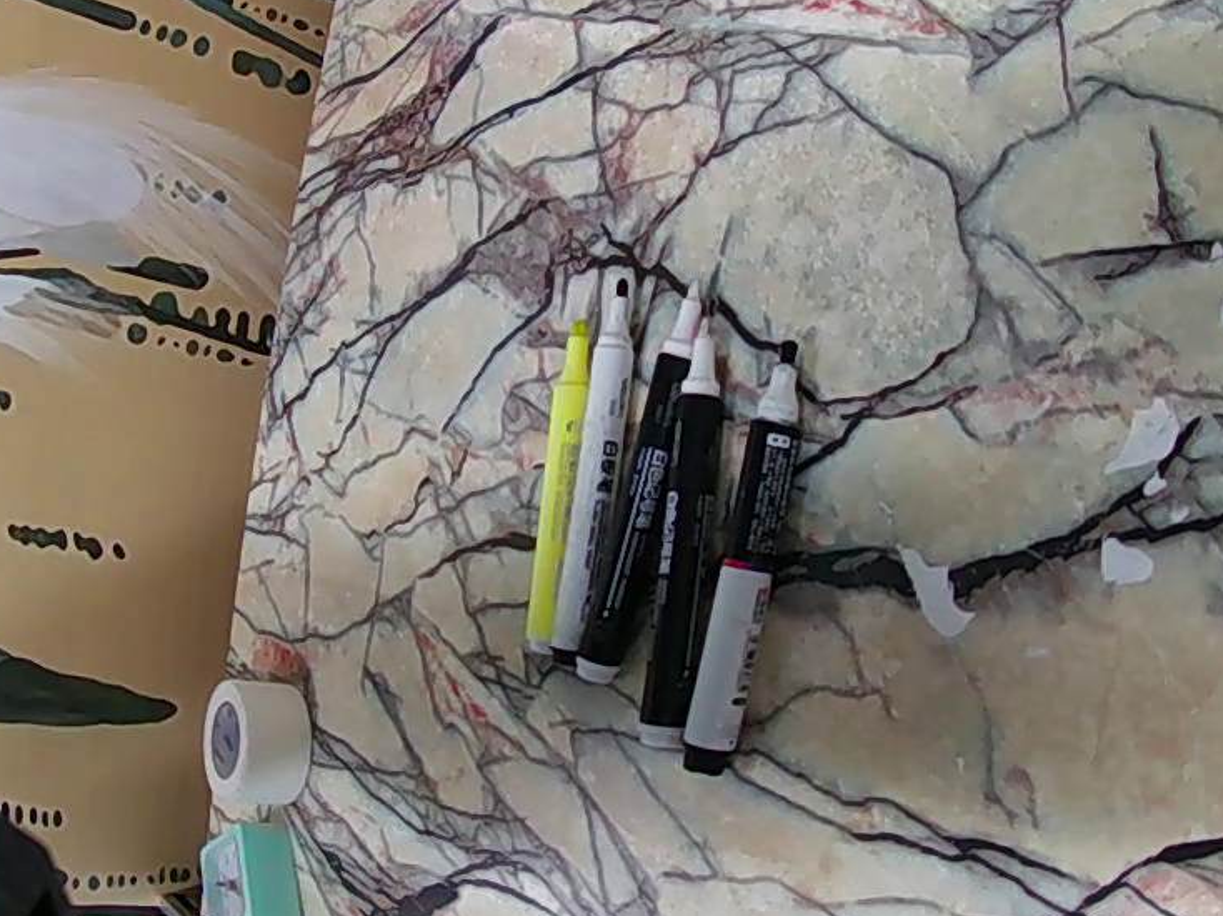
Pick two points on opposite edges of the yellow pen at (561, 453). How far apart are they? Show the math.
Physical size: about 12.1 cm
Edge pixels: (536, 649), (579, 322)
Size in pixels = sqrt((579 - 536)^2 + (649 - 322)^2) = 330 px
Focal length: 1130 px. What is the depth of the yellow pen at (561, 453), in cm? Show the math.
Distance from the camera = focal length * physical size / size in pixels = 1130 * 12.1 / 330 = 41.4 cm
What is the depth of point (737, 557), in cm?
32.1
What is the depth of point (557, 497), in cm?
40.1
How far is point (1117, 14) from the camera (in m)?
0.254
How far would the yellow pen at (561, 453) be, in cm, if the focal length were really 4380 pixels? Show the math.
Distance from the camera = focal length * physical size / size in pixels = 4380 * 12.1 / 330 = 160.6 cm
